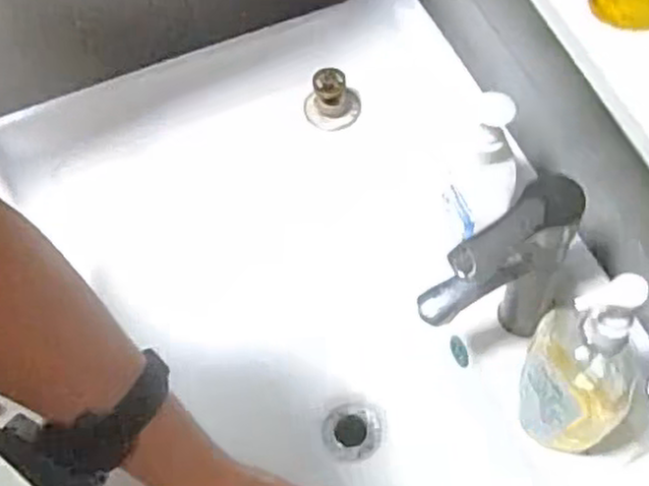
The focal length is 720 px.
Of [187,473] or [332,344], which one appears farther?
[332,344]

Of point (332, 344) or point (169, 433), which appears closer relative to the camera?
point (169, 433)

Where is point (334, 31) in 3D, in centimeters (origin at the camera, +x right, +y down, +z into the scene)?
(1.2, -22.2, 78.9)

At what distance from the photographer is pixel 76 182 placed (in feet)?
2.58

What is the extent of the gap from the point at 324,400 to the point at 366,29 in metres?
0.39

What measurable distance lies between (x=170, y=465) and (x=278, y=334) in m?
0.35

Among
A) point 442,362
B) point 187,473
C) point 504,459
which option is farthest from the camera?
point 442,362

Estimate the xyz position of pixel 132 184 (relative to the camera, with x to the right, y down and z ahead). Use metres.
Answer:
(-0.206, -0.062, 0.801)

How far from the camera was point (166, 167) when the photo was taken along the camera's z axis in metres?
0.81

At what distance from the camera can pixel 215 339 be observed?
2.586 feet

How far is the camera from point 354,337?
0.78 meters

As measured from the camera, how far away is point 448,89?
753 millimetres

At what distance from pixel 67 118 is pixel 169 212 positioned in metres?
0.14

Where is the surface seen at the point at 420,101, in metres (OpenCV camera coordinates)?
(0.101, -0.147, 0.770)

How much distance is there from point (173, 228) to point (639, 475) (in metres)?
0.53

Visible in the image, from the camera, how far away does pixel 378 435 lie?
72.4cm

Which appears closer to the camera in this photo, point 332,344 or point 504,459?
point 504,459

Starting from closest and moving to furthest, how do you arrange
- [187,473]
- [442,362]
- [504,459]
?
[187,473] → [504,459] → [442,362]

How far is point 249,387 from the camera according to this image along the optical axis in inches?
30.03

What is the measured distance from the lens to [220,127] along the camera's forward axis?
2.651ft

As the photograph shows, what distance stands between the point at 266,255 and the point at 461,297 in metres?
0.33

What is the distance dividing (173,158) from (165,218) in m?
0.07

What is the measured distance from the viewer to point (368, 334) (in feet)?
2.55
